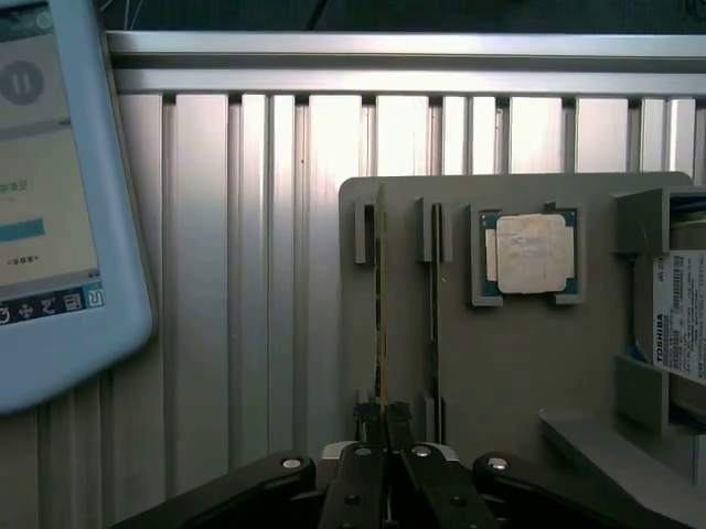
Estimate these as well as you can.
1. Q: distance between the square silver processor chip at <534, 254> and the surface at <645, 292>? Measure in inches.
2.5 inches.
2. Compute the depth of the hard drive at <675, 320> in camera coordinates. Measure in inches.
8.4 inches.
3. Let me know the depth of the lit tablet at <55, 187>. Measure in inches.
9.0 inches.
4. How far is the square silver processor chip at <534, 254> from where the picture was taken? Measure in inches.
9.4 inches.
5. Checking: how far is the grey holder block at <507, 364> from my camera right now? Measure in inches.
10.0 inches.
